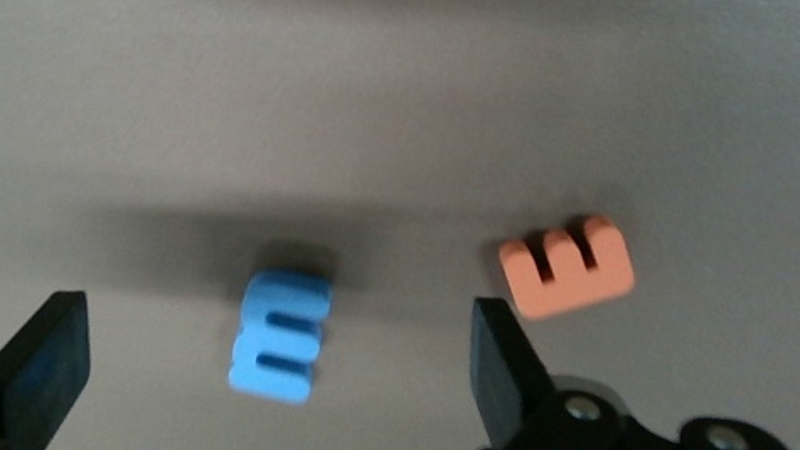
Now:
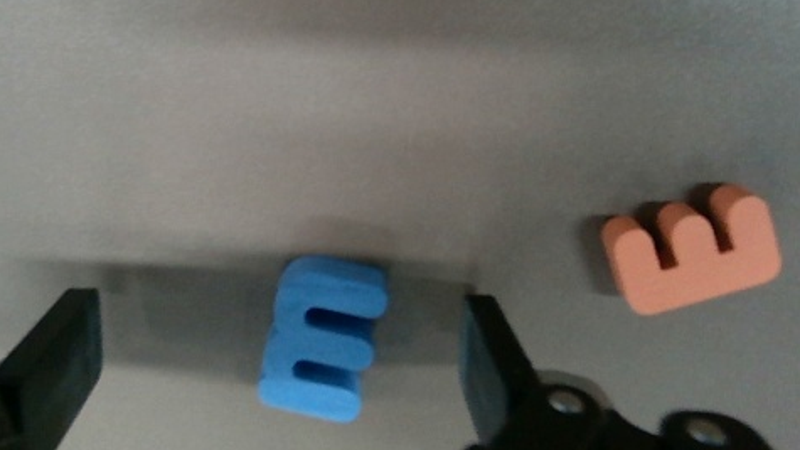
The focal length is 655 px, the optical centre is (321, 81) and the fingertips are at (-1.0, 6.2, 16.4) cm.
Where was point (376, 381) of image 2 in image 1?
[321, 369]
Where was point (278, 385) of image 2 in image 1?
[244, 373]
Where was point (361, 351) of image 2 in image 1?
[309, 346]
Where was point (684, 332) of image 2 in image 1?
[560, 333]
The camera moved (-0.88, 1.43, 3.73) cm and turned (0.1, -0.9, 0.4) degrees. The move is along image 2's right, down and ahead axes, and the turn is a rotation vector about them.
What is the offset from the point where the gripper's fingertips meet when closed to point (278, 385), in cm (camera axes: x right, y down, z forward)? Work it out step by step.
Same point in image 1: (244, 373)
Lens distortion: small
Corrected for the turn = (244, 373) rotated by (-0.1, 0.9, -0.4) degrees = (256, 374)
Shift in x = 256 - 278 = -22 px
Pixels from centre = 256 - 321 = -65 px
Depth = (focal length * move right - pixels from centre * move ahead) / shift = (655 * (-0.88) - (-65) * 3.73) / (-22) = (-576.4 - (-242.45)) / (-22) = -333.95 / (-22) = 15.2 cm
Right of the camera = (x - centre x) * depth / focal length = (278 - 321) * 15.2 / 655 = -1.0 cm
Down from the camera = (y - centre y) * depth / focal length = (385 - 81) * 15.2 / 655 = 7.1 cm
Offset = (right, down, depth) - fingertips = (-1.0, 7.1, 15.2) - (-1.0, 6.2, 16.4) = (0.0, 0.9, -1.2) cm
Between the fingers? yes
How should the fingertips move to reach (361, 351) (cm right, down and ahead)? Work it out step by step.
Same point in image 1: (309, 346)
Lens distortion: small
Corrected for the turn = (309, 346) rotated by (-0.1, 0.9, -0.4) degrees = (321, 347)
Shift in x = 321 - 361 = -40 px
Pixels from centre = 321 - 321 = 0 px
Depth = (focal length * move right - pixels from centre * move ahead) / shift = (655 * (-0.88) - 0 * 3.73) / (-40) = (-576.4 - 0) / (-40) = -576.4 / (-40) = 14.4 cm
Right of the camera = (x - centre x) * depth / focal length = (361 - 321) * 14.4 / 655 = 0.9 cm
Down from the camera = (y - centre y) * depth / focal length = (351 - 81) * 14.4 / 655 = 5.9 cm
Offset = (right, down, depth) - fingertips = (0.9, 5.9, 14.4) - (-1.0, 6.2, 16.4) = (1.9, -0.3, -2.0) cm
Between the fingers? yes
